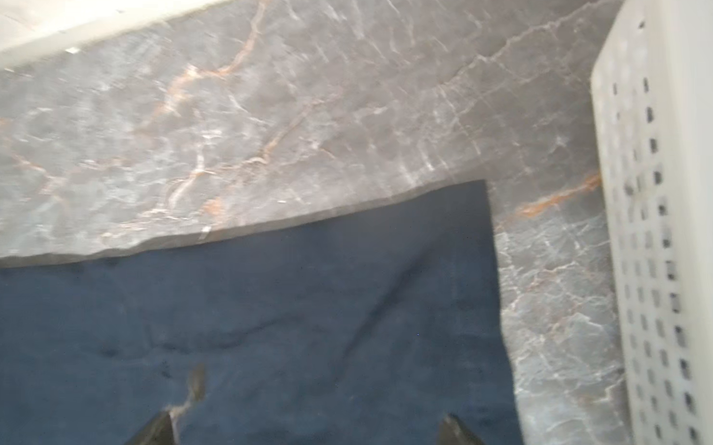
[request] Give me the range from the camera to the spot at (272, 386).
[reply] 0.190 m.
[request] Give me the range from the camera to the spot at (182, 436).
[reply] 0.190 m.
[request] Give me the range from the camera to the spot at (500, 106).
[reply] 0.199 m.
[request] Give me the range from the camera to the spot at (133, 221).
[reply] 0.208 m.
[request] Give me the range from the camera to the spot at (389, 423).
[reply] 0.184 m.
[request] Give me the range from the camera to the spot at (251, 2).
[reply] 0.218 m.
